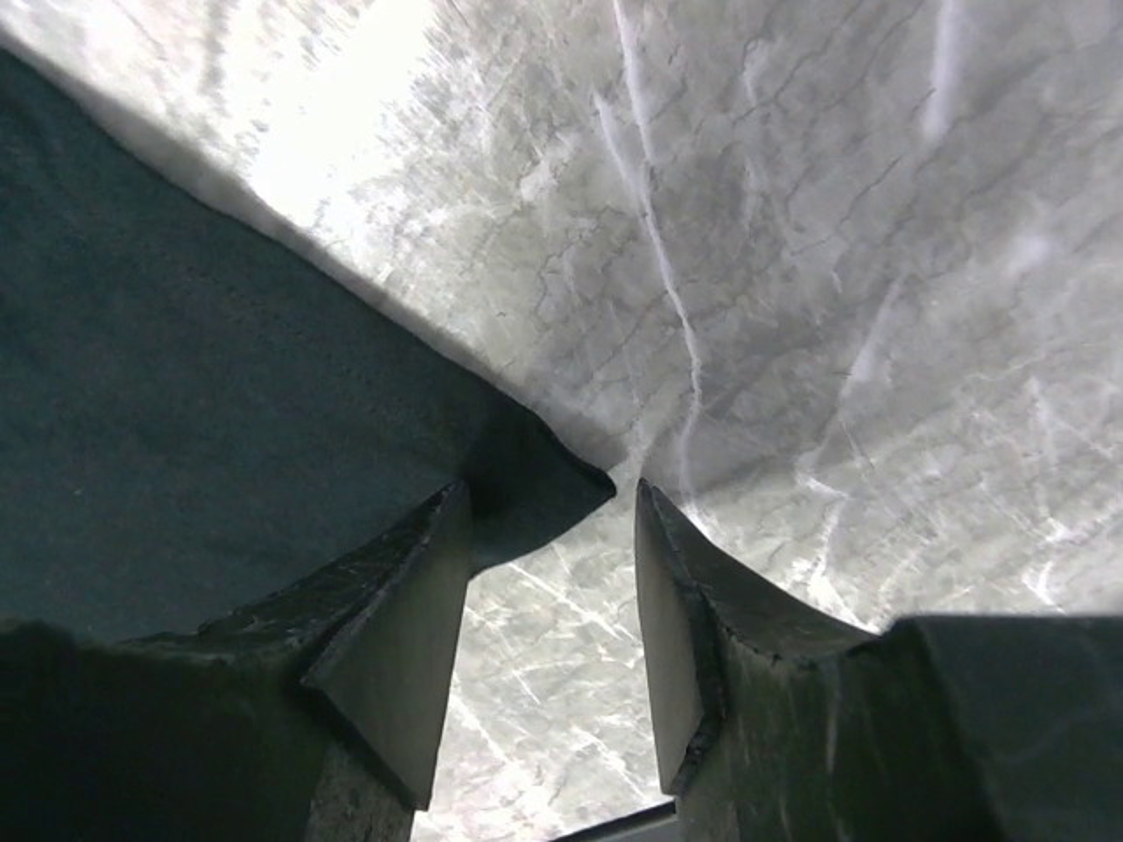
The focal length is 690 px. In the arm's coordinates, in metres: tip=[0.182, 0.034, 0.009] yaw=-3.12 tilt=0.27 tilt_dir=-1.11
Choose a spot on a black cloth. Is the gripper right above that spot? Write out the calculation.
Black cloth: at (216, 421)
Where the gripper would land: (552, 498)
Gap right in the image ≈ -0.073 m
Gap up in the image ≈ 0.015 m
Image right, in the arm's axes = (cos(yaw), sin(yaw)) = (cos(-3.12), sin(-3.12)) = (-1.000, -0.022)
Image up, in the arm's axes = (-sin(yaw), cos(yaw)) = (0.022, -1.000)
Move = gap right * image right + gap up * image up = -0.073 * (-1.000, -0.022) + 0.015 * (0.022, -1.000) = (0.073, -0.013) m
Target = tip + move = (0.182, 0.034) + (0.073, -0.013) = (0.255, 0.021) m
Length of the move = sqrt(0.073^2 + (-0.013)^2) = 0.074 m
Lined up (within 0.02 m)? 0.074 >= 0.02, so no
